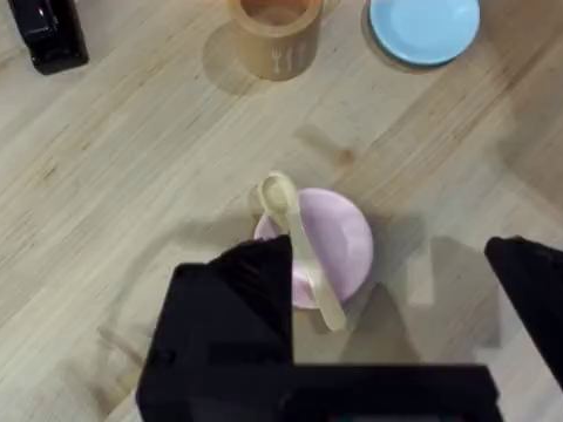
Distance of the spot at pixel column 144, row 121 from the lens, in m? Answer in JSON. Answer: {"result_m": 0.306}
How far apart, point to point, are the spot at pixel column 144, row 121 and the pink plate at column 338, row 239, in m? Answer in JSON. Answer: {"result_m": 0.160}
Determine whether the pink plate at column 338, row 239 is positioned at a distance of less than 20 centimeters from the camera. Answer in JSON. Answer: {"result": false}
